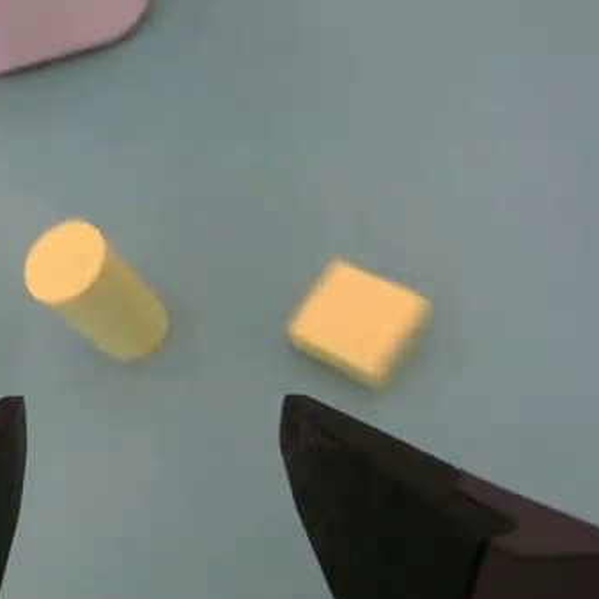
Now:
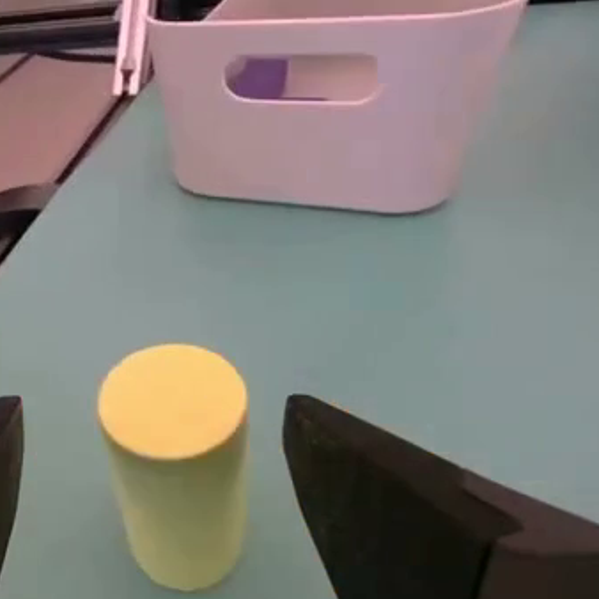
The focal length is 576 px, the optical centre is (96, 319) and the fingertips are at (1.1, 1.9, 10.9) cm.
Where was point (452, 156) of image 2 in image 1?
out of view
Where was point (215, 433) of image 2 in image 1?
[96, 270]
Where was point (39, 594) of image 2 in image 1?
[58, 396]
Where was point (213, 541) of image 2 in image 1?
[142, 321]
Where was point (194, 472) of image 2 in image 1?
[99, 294]
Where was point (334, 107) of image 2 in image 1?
out of view
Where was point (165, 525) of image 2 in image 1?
[107, 326]
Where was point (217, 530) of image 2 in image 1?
[141, 315]
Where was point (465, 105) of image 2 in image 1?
out of view
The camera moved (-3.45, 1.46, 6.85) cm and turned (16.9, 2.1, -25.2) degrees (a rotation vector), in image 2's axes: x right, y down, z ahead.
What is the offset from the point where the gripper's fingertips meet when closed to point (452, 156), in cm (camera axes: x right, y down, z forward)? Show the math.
In image 1: out of view, so can't triangulate
Depth ≈ 22.7 cm
Right of the camera ≈ 14.2 cm
Down from the camera ≈ -6.5 cm
From the fingertips = (right, down, depth) - fingertips = (14.2, -6.5, 22.7) - (1.1, 1.9, 10.9) = (13.1, -8.4, 11.8) cm
Is that point where the fingertips would close? no
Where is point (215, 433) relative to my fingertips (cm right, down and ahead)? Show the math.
In image 1: (96, 270)
Lens distortion: small
Corrected for the turn = (96, 270) rotated by (-16.9, -2.1, 25.2) degrees = (59, 436)
Shift in x = 59 - 215 = -156 px
Pixels from centre = 59 - 96 = -37 px
Depth = (focal length · move right - pixels from centre · move ahead) / shift = (576 · (-3.45) - (-37) · 6.85) / (-156) = (-1987.2 - (-253.45)) / (-156) = -1733.75 / (-156) = 11.1 cm
Right of the camera = (x - centre x) · depth / focal length = (215 - 96) · 11.1 / 576 = 2.3 cm
Down from the camera = (y - centre y) · depth / focal length = (433 - 319) · 11.1 / 576 = 2.2 cm
From the fingertips = (right, down, depth) - fingertips = (2.3, 2.2, 11.1) - (1.1, 1.9, 10.9) = (1.2, 0.3, 0.2) cm
Is that point where the fingertips would close? yes
